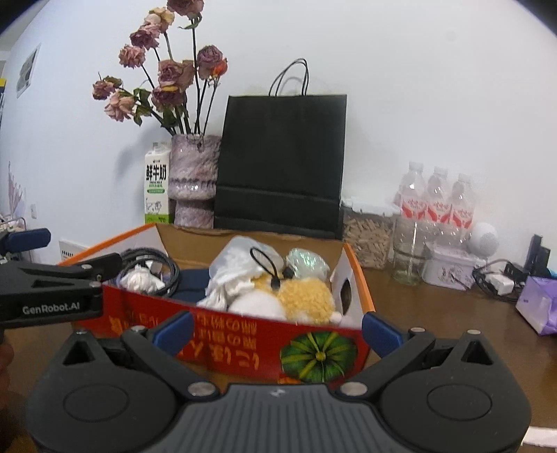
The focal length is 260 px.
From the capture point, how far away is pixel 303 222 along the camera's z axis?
1.617ft

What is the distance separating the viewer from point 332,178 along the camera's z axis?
0.450 meters

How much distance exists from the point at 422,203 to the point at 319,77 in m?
0.366

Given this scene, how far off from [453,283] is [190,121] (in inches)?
25.95

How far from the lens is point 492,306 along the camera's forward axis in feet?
1.127

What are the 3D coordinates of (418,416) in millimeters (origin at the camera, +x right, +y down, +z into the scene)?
(30, 36, 41)

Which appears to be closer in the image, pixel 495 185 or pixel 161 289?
pixel 161 289

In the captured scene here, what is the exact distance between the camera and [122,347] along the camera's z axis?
0.074 meters

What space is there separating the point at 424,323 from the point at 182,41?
0.894 metres

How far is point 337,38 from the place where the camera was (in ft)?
1.477

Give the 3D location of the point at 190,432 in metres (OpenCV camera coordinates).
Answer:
(-0.017, 0.036, 0.040)

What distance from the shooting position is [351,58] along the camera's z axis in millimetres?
461

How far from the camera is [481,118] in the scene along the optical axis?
412mm

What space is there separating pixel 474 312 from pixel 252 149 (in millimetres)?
505

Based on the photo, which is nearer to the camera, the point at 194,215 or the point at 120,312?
the point at 120,312

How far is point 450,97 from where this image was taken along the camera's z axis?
0.424m

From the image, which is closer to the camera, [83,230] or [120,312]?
[120,312]

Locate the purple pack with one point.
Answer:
[537,304]
